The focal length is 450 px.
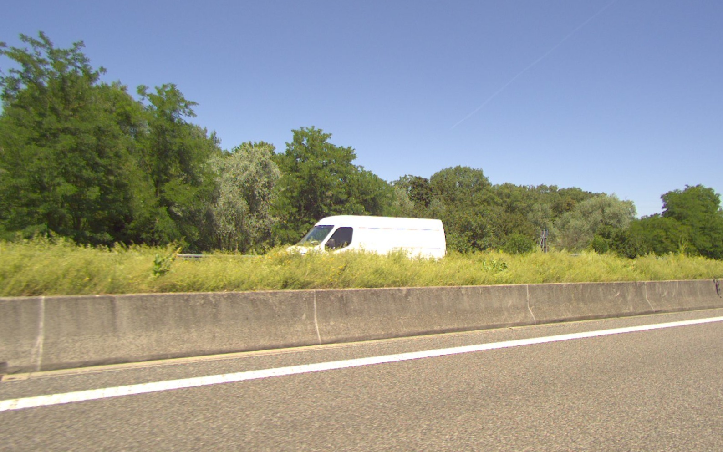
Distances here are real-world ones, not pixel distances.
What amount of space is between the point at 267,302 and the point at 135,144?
27722 millimetres

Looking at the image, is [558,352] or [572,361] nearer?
[572,361]

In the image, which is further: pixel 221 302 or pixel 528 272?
pixel 528 272

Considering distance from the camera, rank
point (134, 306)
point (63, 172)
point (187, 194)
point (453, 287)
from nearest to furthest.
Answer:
point (134, 306) < point (453, 287) < point (63, 172) < point (187, 194)

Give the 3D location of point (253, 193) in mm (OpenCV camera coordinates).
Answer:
(-10241, -2981, 42583)

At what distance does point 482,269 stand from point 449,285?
1.83 metres

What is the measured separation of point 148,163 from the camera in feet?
111

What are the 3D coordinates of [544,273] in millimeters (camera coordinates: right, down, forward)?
(4404, 1110, 10842)

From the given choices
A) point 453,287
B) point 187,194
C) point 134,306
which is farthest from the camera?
point 187,194

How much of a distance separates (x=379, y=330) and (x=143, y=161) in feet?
99.6

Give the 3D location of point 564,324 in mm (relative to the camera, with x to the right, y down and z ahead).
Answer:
(4073, 1906, 9019)

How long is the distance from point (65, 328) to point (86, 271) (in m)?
0.87

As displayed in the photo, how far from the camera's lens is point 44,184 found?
80.3ft

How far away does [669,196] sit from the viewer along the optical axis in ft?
225

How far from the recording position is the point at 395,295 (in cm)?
803

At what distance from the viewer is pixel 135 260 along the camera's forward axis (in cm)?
708

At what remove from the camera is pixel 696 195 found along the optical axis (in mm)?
79014

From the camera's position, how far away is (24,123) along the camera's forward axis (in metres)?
25.5

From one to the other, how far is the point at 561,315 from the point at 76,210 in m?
25.8

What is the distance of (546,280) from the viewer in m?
10.4

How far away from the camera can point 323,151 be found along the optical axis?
35368mm

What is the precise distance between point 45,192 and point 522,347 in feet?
81.3

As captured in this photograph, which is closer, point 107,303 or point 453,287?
point 107,303
